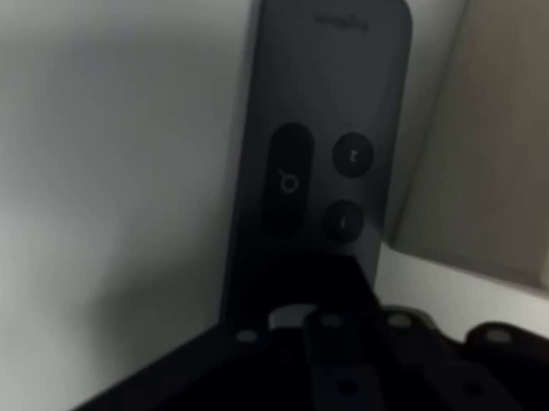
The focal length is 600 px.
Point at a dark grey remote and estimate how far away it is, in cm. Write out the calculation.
Pixel: (335, 28)
Edges: (243, 139), (391, 158)
Size in pixels = sqrt((391 - 243)^2 + (158 - 139)^2) = 149 px
Actual size ≈ 4.5 cm
Depth = focal length * actual size / size in pixels = 600 * 4.5 / 149 = 18.1 cm
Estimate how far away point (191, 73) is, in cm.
16.8
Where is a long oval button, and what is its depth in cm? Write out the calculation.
Pixel: (292, 146)
Edges: (280, 236), (294, 122)
Size in pixels = sqrt((294 - 280)^2 + (236 - 122)^2) = 115 px
Actual size ≈ 3.2 cm
Depth = focal length * actual size / size in pixels = 600 * 3.2 / 115 = 16.7 cm
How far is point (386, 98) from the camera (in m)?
0.17
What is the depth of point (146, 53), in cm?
16.4
